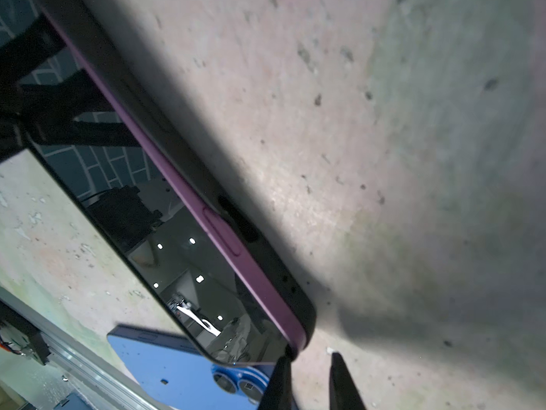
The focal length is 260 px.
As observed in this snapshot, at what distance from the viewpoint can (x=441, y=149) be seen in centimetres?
5.7

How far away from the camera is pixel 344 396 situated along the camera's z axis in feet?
0.224

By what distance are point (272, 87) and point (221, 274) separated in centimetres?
6.5

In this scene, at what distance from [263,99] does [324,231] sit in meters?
0.041

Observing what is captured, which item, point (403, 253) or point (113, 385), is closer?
point (403, 253)

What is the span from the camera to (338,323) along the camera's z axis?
0.316 feet

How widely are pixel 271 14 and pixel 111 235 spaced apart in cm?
10.0

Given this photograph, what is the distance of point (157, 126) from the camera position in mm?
89

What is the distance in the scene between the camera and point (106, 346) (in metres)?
0.237

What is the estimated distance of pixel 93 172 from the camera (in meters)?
0.108

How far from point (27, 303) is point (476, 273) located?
1.231 ft

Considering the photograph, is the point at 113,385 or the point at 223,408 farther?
the point at 113,385

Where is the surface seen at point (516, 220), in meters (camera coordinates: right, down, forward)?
(0.058, 0.003, 0.055)

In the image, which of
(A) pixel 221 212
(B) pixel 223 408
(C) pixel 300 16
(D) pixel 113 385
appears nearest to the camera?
(C) pixel 300 16

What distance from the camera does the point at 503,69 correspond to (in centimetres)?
4.7

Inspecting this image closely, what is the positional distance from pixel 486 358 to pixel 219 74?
0.374ft

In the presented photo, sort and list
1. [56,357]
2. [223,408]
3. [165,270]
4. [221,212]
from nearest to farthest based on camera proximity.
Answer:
[221,212], [165,270], [223,408], [56,357]

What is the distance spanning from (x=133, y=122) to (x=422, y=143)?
0.081 meters

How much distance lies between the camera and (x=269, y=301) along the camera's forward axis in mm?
88

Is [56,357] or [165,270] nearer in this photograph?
[165,270]

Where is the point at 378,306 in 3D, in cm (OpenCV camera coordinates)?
(3.6, 3.3, 8.4)

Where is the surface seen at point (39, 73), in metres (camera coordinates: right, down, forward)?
(-0.075, -0.039, 0.098)

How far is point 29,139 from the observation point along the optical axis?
0.104 meters
